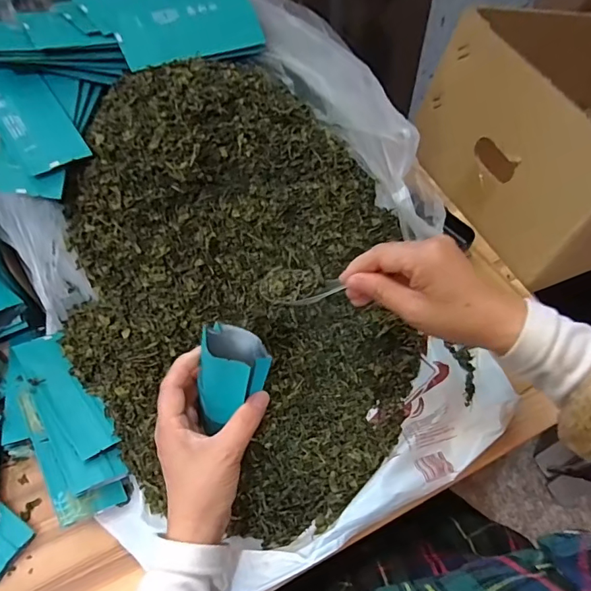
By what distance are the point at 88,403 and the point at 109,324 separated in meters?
0.075

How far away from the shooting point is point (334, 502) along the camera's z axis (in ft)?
1.218

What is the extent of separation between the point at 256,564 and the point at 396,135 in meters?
0.391

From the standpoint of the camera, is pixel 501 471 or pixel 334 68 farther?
pixel 501 471

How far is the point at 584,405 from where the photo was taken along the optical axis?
11.85 inches

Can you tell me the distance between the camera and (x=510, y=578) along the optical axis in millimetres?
208

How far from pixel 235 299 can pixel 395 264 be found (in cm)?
18.5

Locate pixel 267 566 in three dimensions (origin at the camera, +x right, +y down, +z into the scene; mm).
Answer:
(-22, 215, 331)

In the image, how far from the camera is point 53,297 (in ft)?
1.468

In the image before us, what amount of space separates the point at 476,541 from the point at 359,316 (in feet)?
0.878

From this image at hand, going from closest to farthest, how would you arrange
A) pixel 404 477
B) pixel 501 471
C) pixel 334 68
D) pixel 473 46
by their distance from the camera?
1. pixel 404 477
2. pixel 334 68
3. pixel 473 46
4. pixel 501 471

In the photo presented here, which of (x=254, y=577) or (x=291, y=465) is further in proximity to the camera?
(x=291, y=465)

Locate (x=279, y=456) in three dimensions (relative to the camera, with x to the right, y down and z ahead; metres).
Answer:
(-0.014, 0.145, 0.389)

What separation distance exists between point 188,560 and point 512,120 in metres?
0.503

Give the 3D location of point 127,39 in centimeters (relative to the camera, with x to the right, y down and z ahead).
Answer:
(-14.7, -22.0, 45.0)

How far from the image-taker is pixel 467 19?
1.705 ft

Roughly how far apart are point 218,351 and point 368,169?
0.262m

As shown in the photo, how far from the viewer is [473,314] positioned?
29.9cm

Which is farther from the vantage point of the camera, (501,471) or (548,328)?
(501,471)

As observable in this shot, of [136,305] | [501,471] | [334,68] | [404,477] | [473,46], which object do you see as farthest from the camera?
[501,471]

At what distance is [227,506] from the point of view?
29.8 centimetres

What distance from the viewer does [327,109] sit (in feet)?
1.579

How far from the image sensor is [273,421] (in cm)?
41.4
